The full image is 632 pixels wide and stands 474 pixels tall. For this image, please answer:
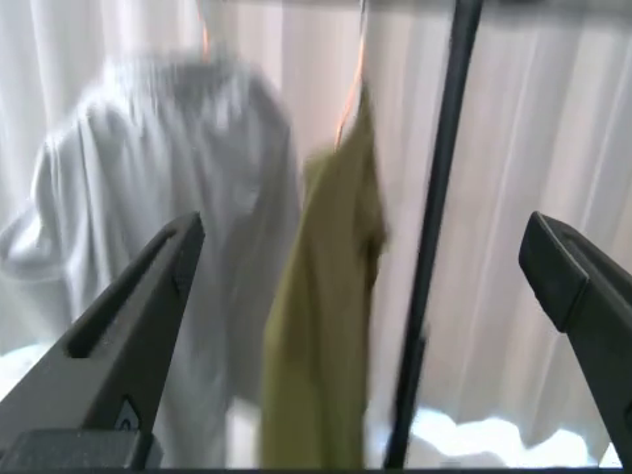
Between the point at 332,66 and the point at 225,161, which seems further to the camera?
the point at 332,66

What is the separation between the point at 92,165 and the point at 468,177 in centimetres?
95.8

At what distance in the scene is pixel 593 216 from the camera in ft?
3.515

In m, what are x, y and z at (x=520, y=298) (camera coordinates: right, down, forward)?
(0.591, 0.176, 1.199)

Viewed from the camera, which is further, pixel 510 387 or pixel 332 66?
pixel 510 387

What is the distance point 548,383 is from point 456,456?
38.2 centimetres

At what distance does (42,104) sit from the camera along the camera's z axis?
122.0cm

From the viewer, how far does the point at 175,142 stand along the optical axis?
0.440 meters

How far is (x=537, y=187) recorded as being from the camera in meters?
1.093

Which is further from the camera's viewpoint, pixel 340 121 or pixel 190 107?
pixel 340 121

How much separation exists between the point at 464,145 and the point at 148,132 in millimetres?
873

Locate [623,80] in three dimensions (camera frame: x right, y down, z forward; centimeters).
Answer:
(72.3, -36.7, 96.1)

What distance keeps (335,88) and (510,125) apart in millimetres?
451

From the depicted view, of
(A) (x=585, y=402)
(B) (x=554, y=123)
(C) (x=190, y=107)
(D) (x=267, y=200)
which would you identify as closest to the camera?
(C) (x=190, y=107)

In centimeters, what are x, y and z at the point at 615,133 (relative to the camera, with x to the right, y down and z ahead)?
(73.5, -25.4, 100.4)

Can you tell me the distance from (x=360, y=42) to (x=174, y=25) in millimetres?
478

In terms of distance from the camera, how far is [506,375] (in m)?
1.287

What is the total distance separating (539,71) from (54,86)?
127.1 centimetres

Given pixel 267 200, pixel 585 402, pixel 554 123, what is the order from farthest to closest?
pixel 585 402, pixel 554 123, pixel 267 200

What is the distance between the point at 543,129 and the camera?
103.9 cm

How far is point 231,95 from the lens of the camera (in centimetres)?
49.5

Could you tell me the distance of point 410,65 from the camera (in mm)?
1031

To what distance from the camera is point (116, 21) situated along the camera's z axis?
1115 mm
